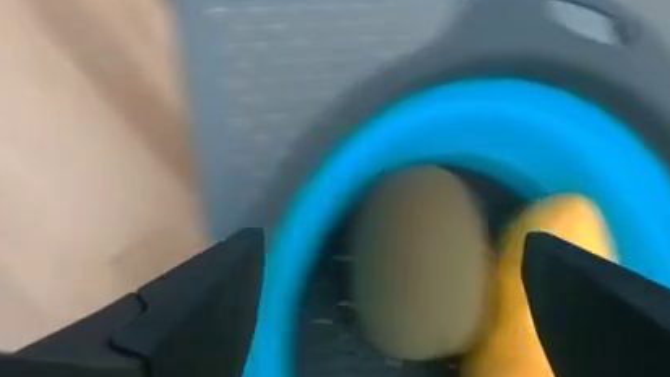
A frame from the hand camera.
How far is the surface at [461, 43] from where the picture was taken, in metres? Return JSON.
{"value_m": 0.169}
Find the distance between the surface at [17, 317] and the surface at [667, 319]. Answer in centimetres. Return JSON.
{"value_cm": 35.8}
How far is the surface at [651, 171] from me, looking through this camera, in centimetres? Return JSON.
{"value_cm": 19.8}
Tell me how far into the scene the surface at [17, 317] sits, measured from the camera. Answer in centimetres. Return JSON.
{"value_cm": 33.0}
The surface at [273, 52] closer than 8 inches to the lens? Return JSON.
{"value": false}
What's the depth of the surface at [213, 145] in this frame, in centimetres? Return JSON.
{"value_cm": 37.2}
